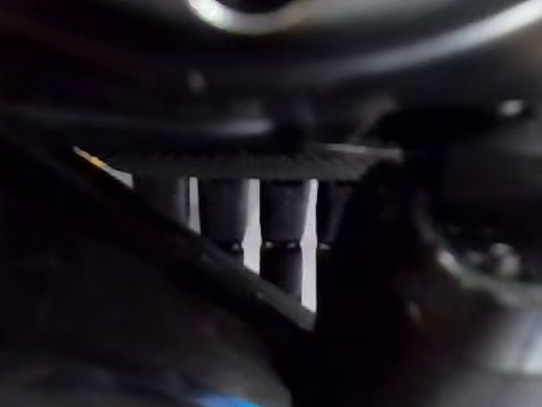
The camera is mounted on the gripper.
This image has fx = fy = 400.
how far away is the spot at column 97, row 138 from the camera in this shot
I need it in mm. roughly 62 mm
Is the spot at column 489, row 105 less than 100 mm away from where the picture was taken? yes
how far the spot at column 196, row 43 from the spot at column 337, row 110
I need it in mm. roughly 19 mm
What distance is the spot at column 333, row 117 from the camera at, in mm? roughly 56 mm
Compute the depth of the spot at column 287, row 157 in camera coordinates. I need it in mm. roughly 65 mm
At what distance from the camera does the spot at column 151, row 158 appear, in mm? roughly 67 mm
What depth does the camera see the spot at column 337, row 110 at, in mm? roughly 54 mm
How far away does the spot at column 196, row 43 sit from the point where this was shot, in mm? roughly 49 mm
